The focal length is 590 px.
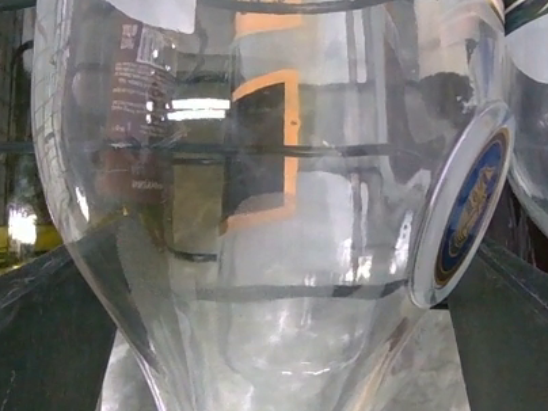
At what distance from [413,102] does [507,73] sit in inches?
1.04

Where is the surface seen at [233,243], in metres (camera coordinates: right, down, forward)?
(-0.006, 0.005, 0.088)

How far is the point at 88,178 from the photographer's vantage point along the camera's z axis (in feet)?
0.306

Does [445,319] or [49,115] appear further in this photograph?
[445,319]

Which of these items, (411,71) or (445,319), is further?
(445,319)

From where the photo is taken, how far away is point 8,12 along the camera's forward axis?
199 mm

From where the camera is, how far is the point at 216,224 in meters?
0.088

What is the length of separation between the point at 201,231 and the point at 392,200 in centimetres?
2.8

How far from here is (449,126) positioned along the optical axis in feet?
0.279

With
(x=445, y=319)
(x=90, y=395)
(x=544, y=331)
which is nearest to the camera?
(x=544, y=331)

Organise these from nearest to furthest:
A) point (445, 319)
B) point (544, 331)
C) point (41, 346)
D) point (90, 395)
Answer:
1. point (544, 331)
2. point (41, 346)
3. point (90, 395)
4. point (445, 319)

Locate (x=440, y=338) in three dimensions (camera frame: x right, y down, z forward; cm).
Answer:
(7.5, 5.9, 26.5)

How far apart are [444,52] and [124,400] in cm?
24.4

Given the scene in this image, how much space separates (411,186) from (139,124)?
1.63 inches

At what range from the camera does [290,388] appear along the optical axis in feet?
0.317

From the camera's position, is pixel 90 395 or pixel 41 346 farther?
pixel 90 395

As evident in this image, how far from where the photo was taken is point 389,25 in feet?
0.271

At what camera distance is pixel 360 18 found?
0.082 meters

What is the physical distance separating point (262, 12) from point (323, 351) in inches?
2.06

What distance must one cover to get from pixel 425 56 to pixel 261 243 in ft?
0.119

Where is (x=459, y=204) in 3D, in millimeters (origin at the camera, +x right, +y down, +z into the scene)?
(28, 0, 88)

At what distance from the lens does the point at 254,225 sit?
86 millimetres

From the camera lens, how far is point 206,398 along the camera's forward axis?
0.328ft
